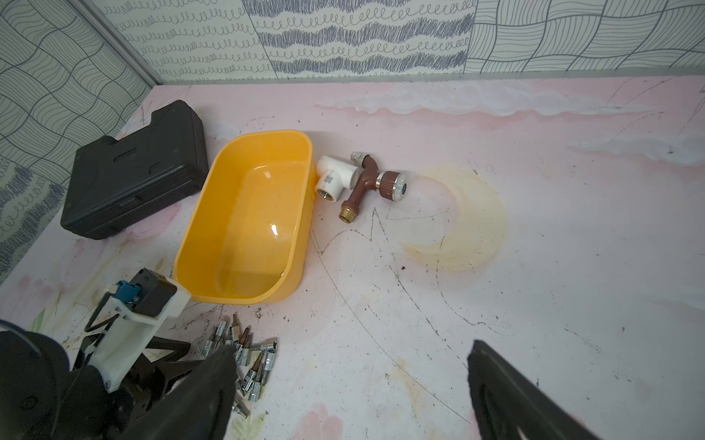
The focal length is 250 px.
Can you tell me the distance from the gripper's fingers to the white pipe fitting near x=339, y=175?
11.5 in from the fingertips.
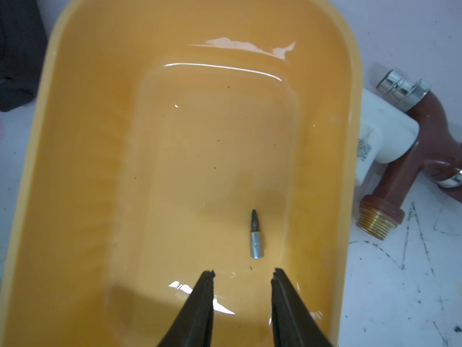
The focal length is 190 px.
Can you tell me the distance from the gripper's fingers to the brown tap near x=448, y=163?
6.0 in from the fingertips.
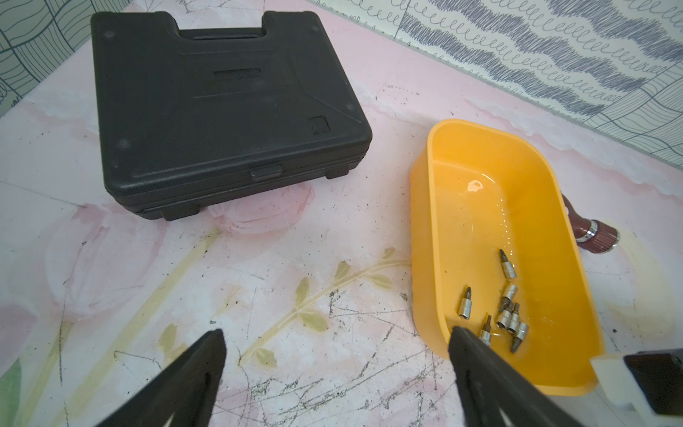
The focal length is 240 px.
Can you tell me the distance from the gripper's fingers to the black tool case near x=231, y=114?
7.8 in from the fingertips.
